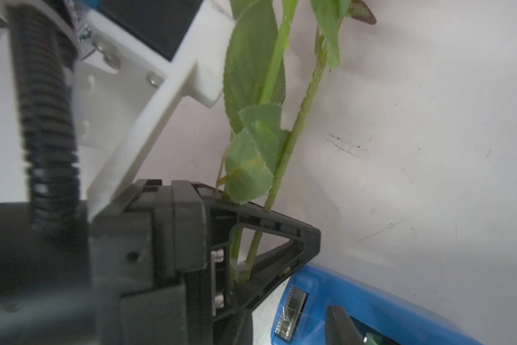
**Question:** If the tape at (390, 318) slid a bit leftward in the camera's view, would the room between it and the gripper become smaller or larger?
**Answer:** smaller

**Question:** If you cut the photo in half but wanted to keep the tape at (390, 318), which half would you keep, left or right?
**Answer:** right

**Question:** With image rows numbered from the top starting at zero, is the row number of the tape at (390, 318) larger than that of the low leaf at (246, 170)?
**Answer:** yes

